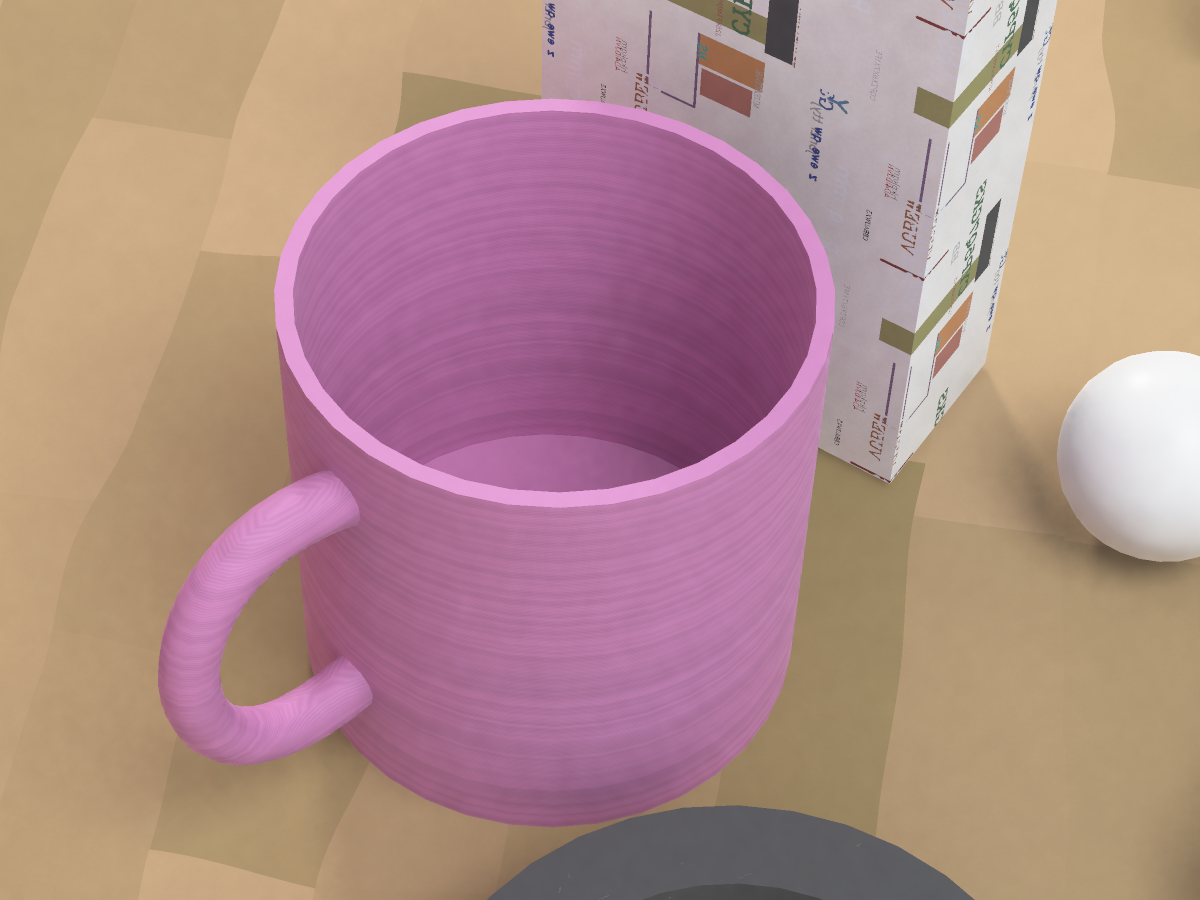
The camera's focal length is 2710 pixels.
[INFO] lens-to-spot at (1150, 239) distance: 57.7 centimetres
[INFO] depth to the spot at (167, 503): 52.4 centimetres
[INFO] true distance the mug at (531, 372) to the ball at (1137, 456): 11.5 centimetres
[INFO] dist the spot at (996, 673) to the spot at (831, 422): 6.1 centimetres
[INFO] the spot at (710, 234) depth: 47.6 centimetres
